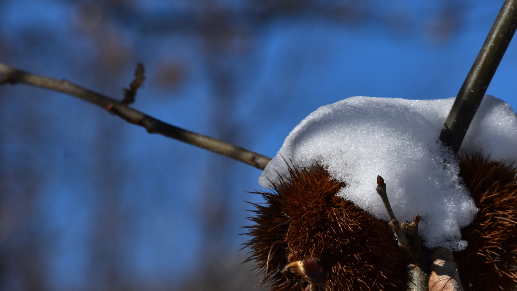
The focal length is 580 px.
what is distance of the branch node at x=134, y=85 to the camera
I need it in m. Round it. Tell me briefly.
Looking through the camera, the branch node at x=134, y=85 is about 0.26 metres away.
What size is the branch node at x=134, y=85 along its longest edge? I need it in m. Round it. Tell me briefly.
The estimate for the length of the branch node at x=134, y=85 is 0.02 metres.
